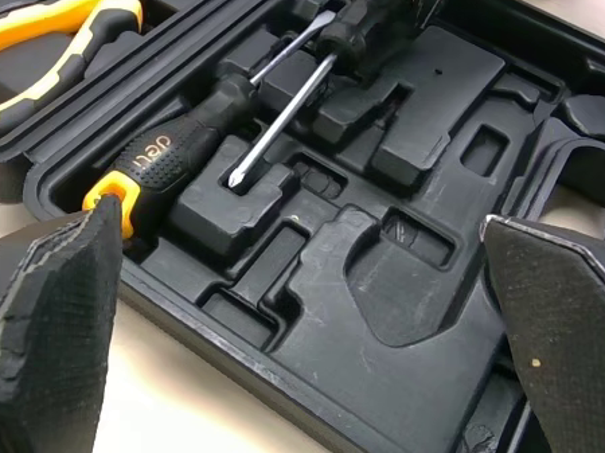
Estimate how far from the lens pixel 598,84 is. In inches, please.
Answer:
Roughly 10.4 inches from the viewpoint.
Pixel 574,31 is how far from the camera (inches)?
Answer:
10.4 inches, roughly.
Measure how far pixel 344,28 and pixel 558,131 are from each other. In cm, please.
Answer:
About 10.1 centimeters.
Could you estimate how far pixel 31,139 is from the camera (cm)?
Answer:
That's 17.9 centimeters.
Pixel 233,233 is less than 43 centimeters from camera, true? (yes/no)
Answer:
yes
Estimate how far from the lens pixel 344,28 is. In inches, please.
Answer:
Estimated at 8.6 inches.
